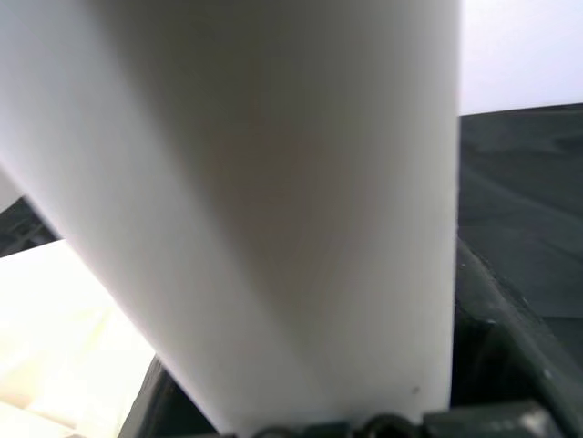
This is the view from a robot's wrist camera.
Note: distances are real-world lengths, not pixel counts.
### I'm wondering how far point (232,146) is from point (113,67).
About 16 mm

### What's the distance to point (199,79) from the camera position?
About 42 mm

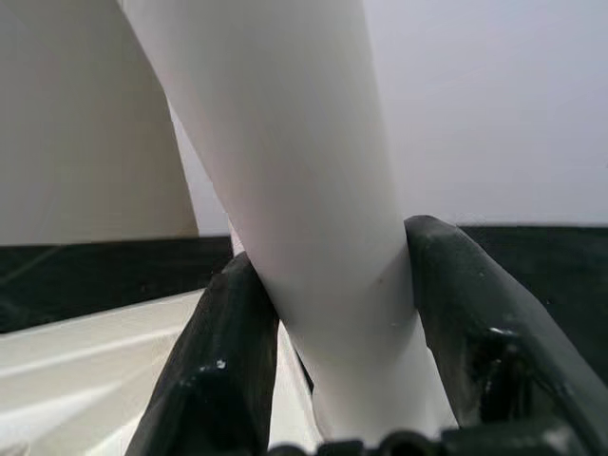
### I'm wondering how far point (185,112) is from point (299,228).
About 27 mm

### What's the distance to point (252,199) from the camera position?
About 66 mm

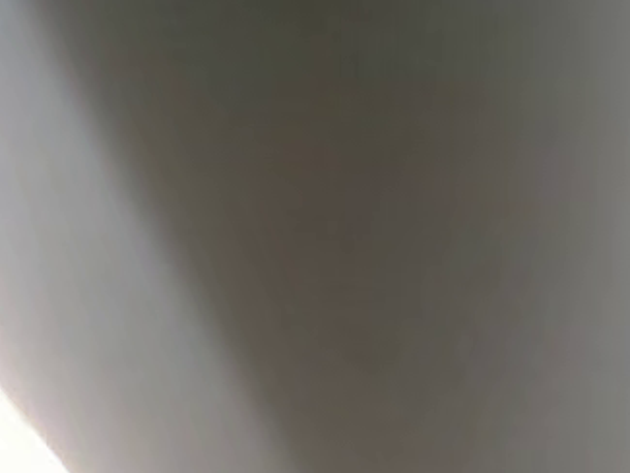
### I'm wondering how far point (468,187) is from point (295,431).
About 20 mm

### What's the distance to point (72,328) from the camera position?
About 52 mm

